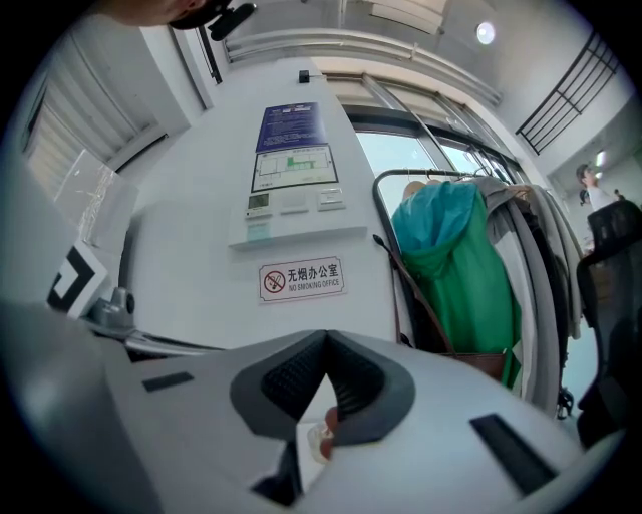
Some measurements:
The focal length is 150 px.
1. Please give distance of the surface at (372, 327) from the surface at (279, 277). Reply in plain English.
The distance separating the surface at (372, 327) and the surface at (279, 277) is roughly 30.0 cm.
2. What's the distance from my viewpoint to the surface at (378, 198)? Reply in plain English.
The distance from the camera to the surface at (378, 198) is 46.8 cm.
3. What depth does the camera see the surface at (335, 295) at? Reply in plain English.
In this image, the depth of the surface at (335, 295) is roughly 41.9 cm.
